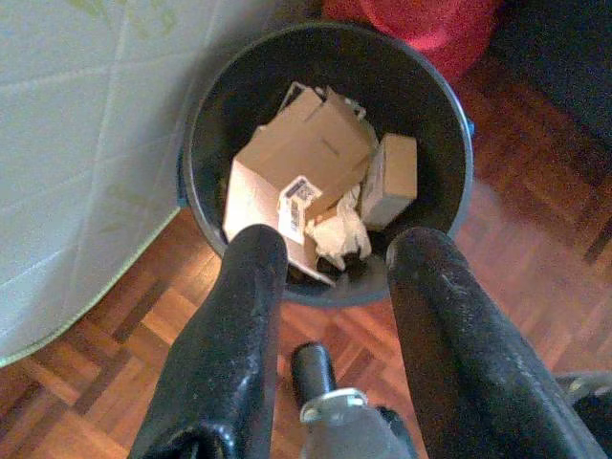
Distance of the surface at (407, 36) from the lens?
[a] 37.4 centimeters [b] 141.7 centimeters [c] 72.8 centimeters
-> [a] 37.4 centimeters
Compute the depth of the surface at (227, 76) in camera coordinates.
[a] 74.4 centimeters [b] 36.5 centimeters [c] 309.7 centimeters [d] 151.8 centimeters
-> [b] 36.5 centimeters
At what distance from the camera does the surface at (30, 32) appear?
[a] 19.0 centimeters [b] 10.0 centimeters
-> [a] 19.0 centimeters
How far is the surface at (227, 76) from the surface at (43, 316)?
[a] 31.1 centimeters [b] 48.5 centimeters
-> [a] 31.1 centimeters
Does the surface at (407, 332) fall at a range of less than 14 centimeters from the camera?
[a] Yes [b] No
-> [a] Yes
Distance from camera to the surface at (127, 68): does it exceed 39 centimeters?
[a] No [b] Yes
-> [a] No
